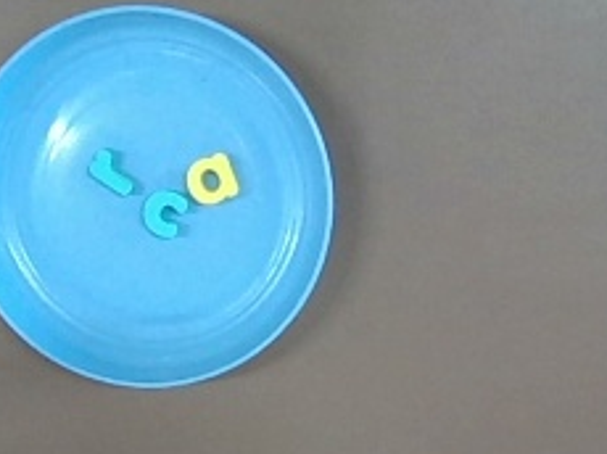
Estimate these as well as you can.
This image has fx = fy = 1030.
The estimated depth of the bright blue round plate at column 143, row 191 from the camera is 55 cm.
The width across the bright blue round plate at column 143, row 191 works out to 20 cm.
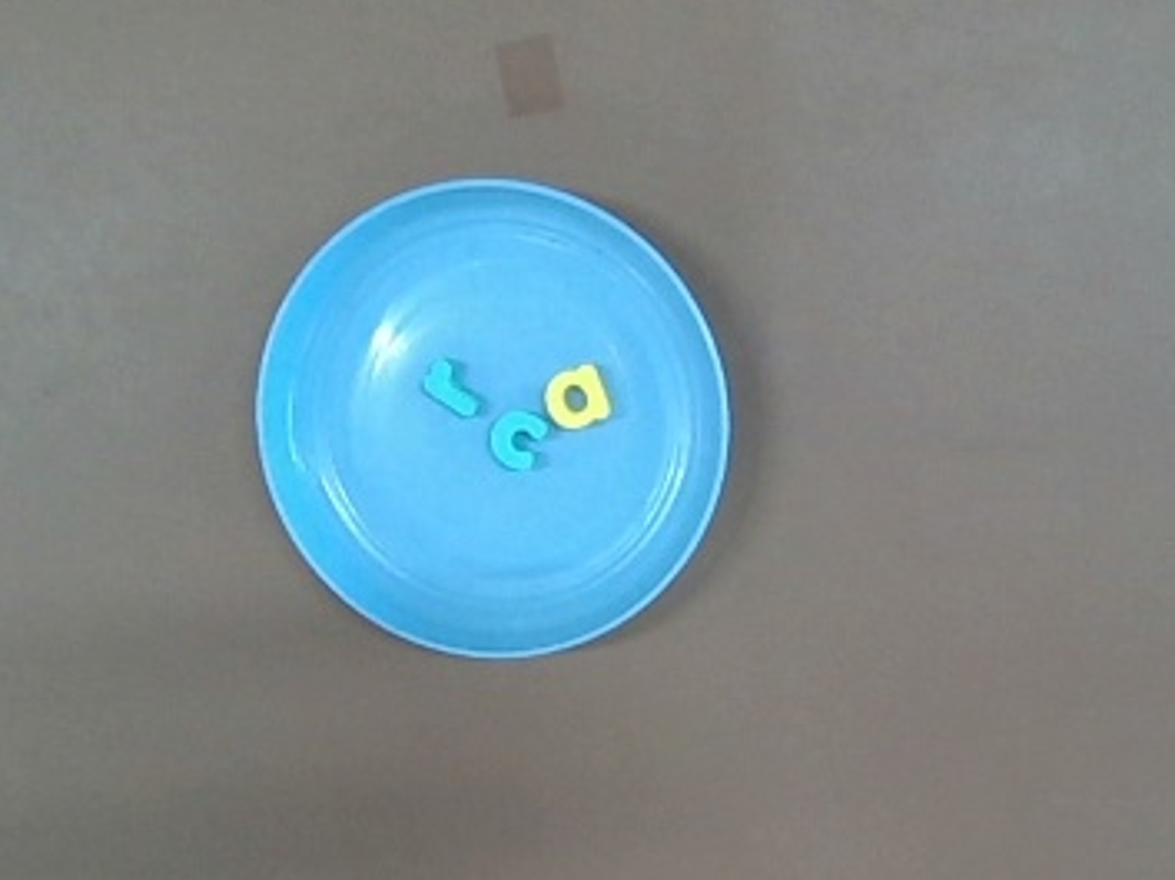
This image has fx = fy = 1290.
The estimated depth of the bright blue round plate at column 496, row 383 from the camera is 55 cm.
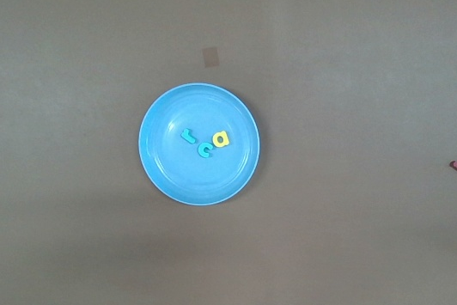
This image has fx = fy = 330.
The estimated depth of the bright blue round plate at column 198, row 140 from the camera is 56 cm.
